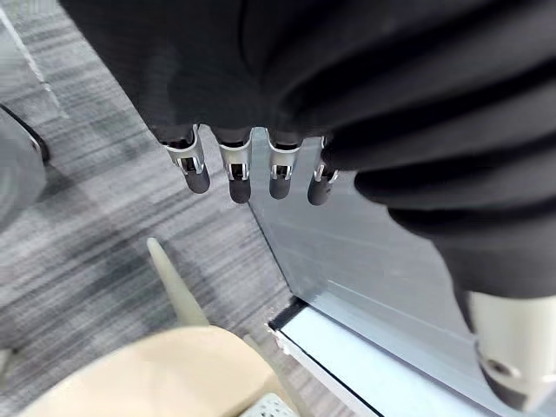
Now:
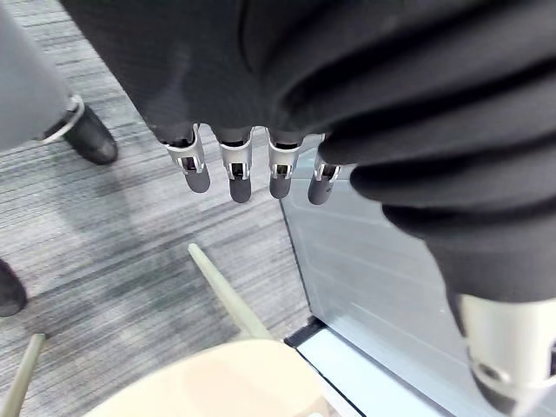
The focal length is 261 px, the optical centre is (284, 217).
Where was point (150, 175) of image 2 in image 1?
[89, 172]
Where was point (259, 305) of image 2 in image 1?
[236, 292]
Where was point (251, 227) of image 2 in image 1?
[213, 213]
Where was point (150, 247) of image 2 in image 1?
[106, 247]
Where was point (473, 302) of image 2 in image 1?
on the gripper
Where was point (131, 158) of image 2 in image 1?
[66, 158]
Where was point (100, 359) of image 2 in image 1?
[74, 366]
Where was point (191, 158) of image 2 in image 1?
on the gripper
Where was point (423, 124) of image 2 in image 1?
on the gripper
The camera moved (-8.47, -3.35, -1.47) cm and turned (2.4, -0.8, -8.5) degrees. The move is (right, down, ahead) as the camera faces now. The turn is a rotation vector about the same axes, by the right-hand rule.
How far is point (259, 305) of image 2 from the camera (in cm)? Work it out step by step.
Same point in image 1: (236, 292)
Lens distortion: small
Without the rotation = (236, 292) rotated by (-2.4, 0.8, 8.5) degrees = (228, 296)
Parallax in x = 228 - 259 = -31 px
Pixels from centre = 228 - 284 = -56 px
Depth = (focal length × move right - pixels from centre × move ahead) / parallax = (261 × (-8.47) - (-56) × (-1.47)) / (-31) = (-2210.67 - 82.32) / (-31) = -2292.99 / (-31) = 74.0 cm
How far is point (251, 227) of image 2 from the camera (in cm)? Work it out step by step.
Same point in image 1: (213, 213)
Lens distortion: small
Without the rotation = (213, 213) rotated by (-2.4, 0.8, 8.5) degrees = (217, 214)
Parallax in x = 217 - 251 = -34 px
Pixels from centre = 217 - 284 = -67 px
Depth = (focal length × move right - pixels from centre × move ahead) / parallax = (261 × (-8.47) - (-67) × (-1.47)) / (-34) = (-2210.67 - 98.49) / (-34) = -2309.16 / (-34) = 67.9 cm
